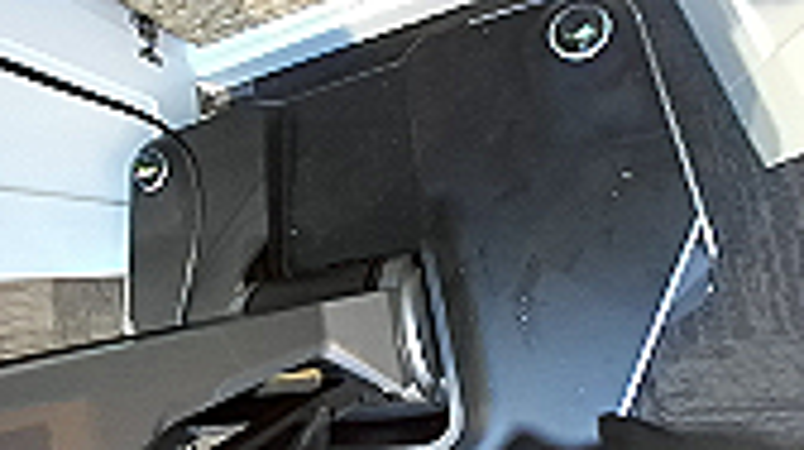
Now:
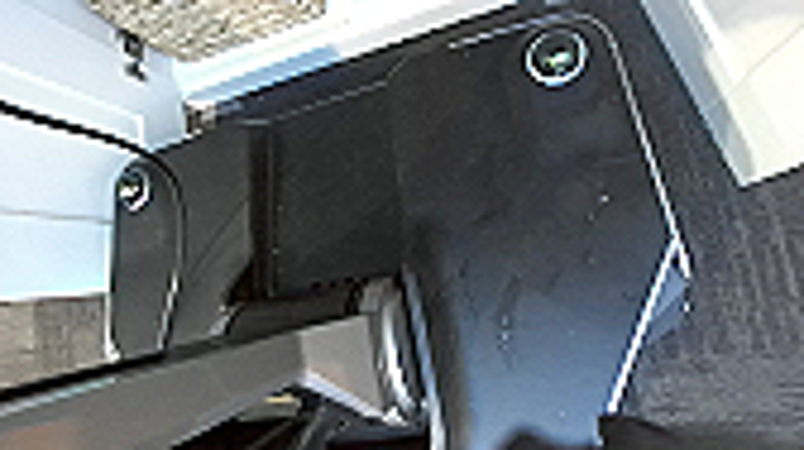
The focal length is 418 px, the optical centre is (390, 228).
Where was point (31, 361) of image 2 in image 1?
[49, 339]
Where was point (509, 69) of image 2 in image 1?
[531, 45]
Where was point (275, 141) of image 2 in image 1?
[290, 122]
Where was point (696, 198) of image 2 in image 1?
[718, 180]
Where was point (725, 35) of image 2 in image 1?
[753, 10]
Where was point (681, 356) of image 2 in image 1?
[700, 341]
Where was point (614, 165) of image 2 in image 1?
[639, 141]
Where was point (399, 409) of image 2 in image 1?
[418, 385]
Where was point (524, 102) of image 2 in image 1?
[545, 79]
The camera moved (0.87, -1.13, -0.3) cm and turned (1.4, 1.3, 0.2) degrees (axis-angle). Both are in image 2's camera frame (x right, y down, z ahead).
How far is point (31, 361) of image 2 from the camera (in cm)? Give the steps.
In image 1: (49, 339)
Lens distortion: small
Corrected for the turn = (49, 339) rotated by (-1.4, -1.3, -0.2) degrees = (31, 353)
Shift in y = 353 - 361 = -8 px, too small to triangulate
Estimated depth ~ 99.0 cm
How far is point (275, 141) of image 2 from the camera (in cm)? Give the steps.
In image 1: (290, 122)
Lens distortion: small
Corrected for the turn = (290, 122) rotated by (-1.4, -1.3, -0.2) degrees = (280, 133)
Shift in y = 133 - 141 = -8 px, too small to triangulate
Estimated depth ~ 56.9 cm
